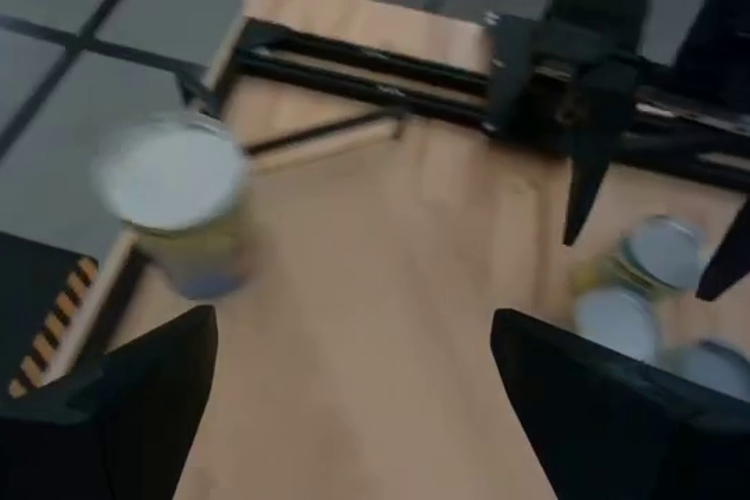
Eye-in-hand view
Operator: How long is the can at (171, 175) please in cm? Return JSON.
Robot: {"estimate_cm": 10.1}
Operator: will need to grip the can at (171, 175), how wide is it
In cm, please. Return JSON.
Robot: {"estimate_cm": 6.6}
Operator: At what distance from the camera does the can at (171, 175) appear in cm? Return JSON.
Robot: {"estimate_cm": 21.0}
